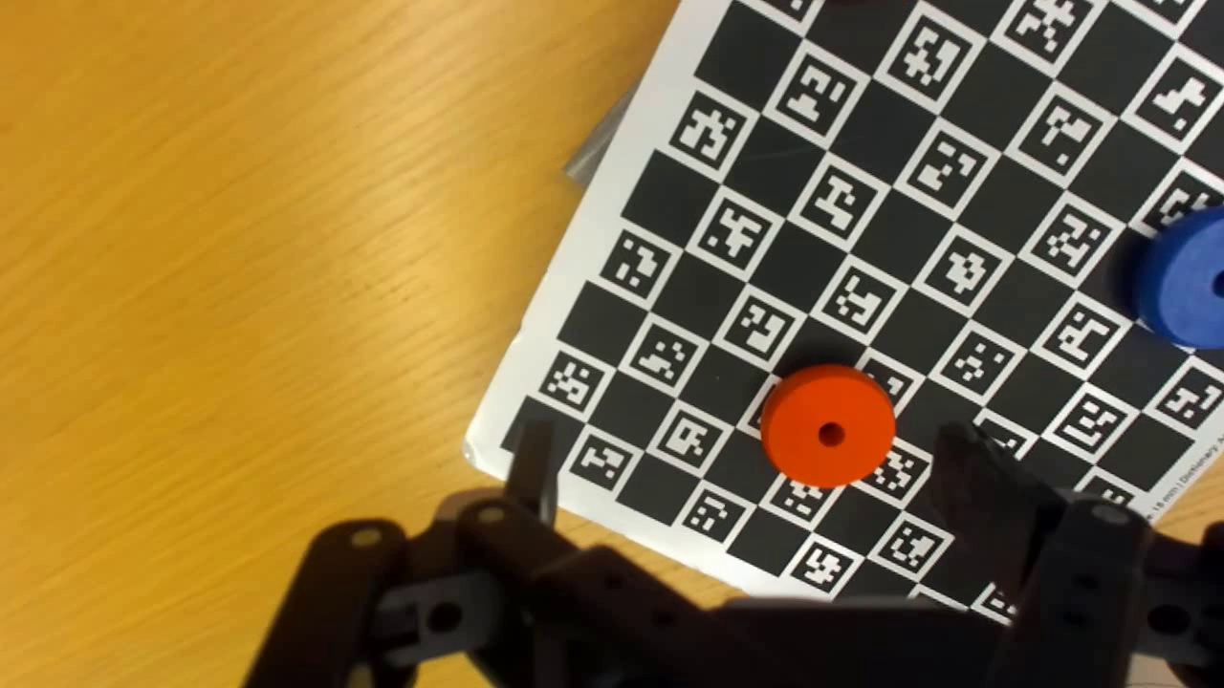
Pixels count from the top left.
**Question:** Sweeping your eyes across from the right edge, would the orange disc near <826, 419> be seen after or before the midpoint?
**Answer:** before

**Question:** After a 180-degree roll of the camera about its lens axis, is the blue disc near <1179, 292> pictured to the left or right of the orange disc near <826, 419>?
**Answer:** left

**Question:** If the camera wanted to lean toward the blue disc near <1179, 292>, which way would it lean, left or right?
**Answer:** right

